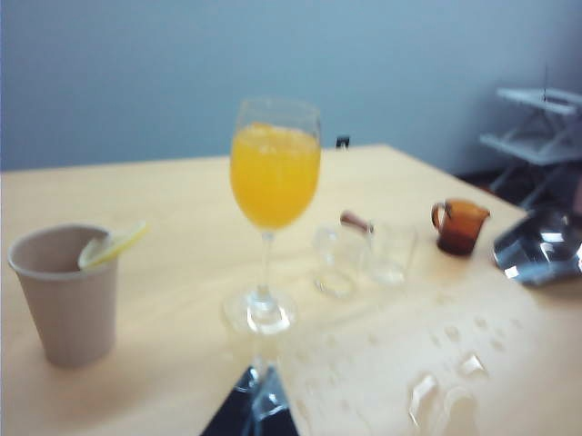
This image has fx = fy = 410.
Question: Follow the gripper's pointing line: does it get within 4 centimetres of the goblet at pixel 270,219?
Answer: no

Question: Moving forward 36 centimetres along where it's aimed, does the hand stay short of the goblet at pixel 270,219?
Answer: no

